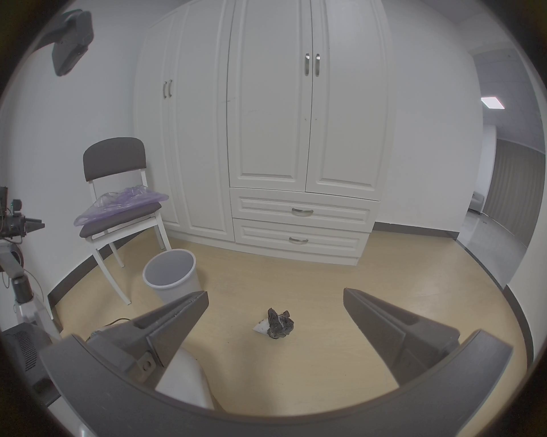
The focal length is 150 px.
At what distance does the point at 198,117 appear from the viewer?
63.0 cm

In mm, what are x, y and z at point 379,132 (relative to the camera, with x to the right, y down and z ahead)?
(479, -391, 518)

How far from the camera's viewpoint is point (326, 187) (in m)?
0.68

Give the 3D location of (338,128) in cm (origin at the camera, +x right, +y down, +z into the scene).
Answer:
(28.8, -39.9, 55.6)

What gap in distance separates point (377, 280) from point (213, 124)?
4.154ft

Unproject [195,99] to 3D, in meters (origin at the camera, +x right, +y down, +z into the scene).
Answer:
(-0.411, -0.626, 0.585)

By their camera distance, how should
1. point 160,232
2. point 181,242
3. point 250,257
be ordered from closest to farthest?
point 160,232 → point 250,257 → point 181,242

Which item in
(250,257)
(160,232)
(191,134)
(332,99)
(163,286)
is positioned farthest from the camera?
(250,257)

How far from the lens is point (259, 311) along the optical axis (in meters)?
0.60

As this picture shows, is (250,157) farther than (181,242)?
No

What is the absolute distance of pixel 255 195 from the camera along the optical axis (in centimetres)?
76.7

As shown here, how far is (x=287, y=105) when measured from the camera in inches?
21.78

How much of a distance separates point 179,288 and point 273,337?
402mm

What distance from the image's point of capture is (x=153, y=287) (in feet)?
1.30

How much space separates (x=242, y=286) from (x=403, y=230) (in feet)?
5.23

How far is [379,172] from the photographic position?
596mm

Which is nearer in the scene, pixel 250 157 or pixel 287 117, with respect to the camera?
pixel 287 117

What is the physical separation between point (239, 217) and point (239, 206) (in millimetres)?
69

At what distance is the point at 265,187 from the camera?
738mm

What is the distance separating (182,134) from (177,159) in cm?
15.1

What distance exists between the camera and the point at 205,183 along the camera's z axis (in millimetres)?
792

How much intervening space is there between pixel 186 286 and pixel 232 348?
0.30 metres
